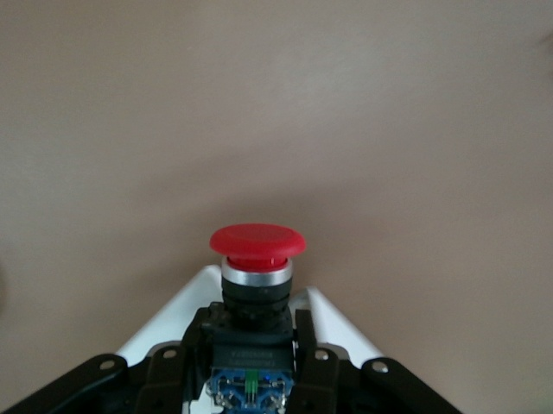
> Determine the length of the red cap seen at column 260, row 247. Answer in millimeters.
41 millimeters, roughly.
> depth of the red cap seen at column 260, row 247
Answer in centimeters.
Close to 13.6 centimeters.
